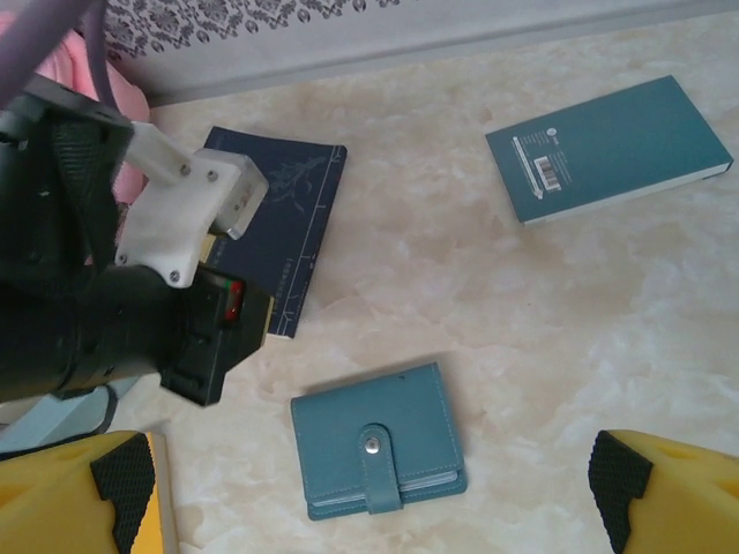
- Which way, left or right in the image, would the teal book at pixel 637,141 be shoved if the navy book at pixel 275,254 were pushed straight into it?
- right
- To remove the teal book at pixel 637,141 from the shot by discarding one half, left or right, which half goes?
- right
